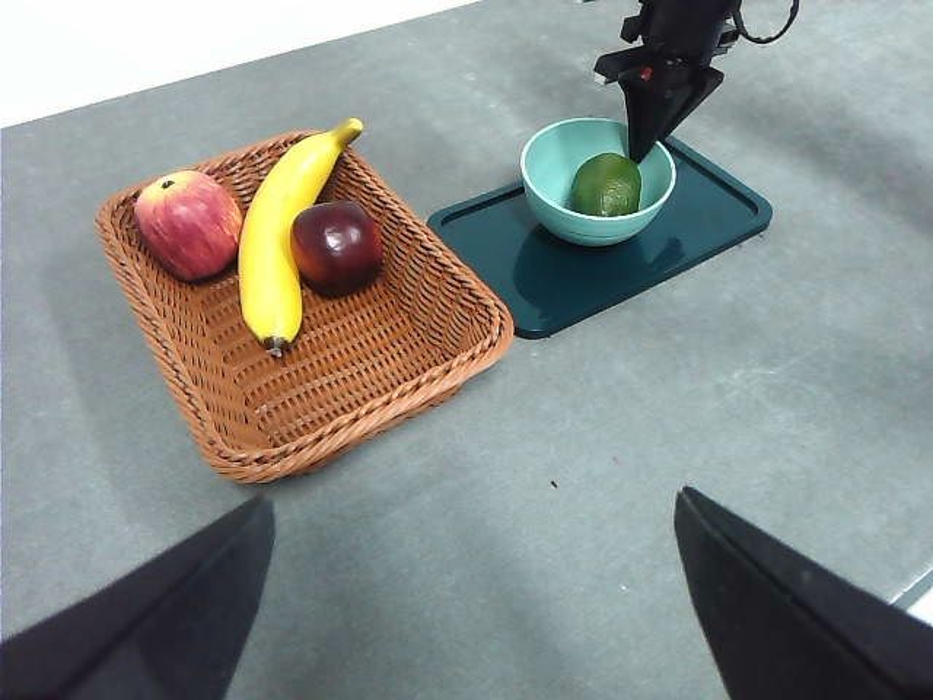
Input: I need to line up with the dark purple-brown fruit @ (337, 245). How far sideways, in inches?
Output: My estimate is 3.9 in to the left.
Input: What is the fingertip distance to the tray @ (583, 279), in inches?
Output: approx 16.3 in
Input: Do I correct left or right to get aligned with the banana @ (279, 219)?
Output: Pretty sure it's left.
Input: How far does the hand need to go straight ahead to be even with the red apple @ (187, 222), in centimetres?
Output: I'd say 36.0 cm.
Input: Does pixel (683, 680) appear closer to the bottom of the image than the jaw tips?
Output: Yes.
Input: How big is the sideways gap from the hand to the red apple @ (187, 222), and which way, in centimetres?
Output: 20.3 cm to the left or so.
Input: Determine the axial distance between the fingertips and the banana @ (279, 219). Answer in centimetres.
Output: About 38.7 cm, forward only.
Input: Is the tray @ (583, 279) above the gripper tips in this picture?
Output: Yes.
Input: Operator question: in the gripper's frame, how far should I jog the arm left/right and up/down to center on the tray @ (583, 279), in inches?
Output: It's 3.3 in to the right and 2.3 in down in the gripper's frame.
